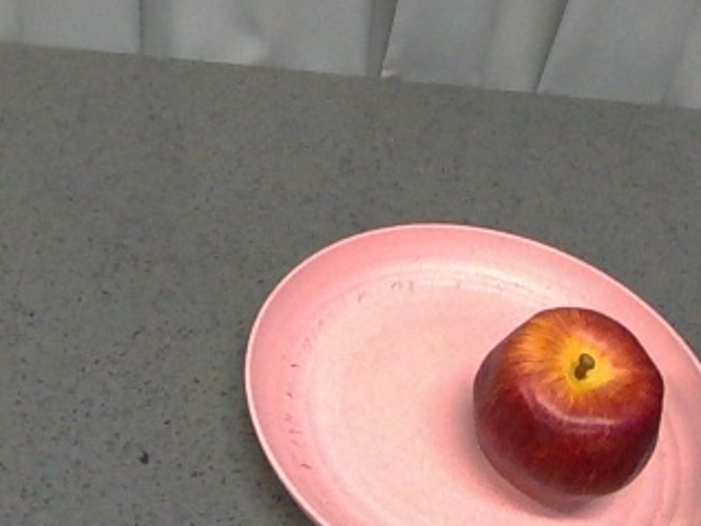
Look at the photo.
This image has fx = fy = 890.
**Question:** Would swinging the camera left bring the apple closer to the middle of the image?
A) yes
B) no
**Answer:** B

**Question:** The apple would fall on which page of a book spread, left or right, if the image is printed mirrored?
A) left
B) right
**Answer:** A

